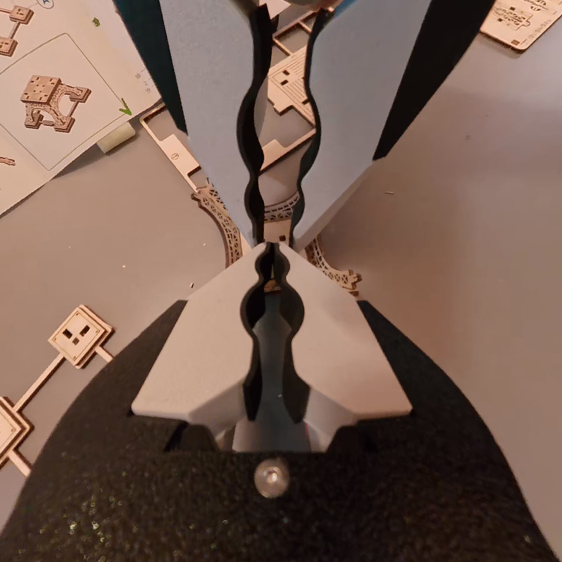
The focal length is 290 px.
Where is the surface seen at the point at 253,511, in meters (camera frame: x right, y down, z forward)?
(-0.005, 0.037, 0.046)

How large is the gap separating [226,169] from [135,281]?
3.75 inches

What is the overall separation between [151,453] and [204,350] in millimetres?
27

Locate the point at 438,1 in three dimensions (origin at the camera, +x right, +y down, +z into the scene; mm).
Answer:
(35, -62, 65)

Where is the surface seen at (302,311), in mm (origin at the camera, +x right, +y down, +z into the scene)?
(7, 10, 96)

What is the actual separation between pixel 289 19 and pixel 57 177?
8.02 inches

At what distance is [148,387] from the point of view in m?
0.069

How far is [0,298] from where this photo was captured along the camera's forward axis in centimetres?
16.5

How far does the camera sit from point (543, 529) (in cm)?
12.1

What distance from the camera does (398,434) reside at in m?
0.061

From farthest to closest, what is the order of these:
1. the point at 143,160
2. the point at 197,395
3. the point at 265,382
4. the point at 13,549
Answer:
the point at 143,160 → the point at 265,382 → the point at 197,395 → the point at 13,549

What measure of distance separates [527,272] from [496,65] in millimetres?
144

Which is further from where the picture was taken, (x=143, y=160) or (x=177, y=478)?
(x=143, y=160)

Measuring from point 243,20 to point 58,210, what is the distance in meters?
0.173

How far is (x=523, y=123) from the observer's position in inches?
7.04

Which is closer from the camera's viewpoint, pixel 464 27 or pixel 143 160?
pixel 464 27

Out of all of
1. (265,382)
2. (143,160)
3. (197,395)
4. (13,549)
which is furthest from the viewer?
(143,160)

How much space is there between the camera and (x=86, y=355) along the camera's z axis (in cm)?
14.9

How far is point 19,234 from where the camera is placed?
17.7 cm

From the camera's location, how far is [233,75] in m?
0.082

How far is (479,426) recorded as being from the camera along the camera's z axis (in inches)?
2.48

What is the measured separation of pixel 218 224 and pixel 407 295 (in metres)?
0.107
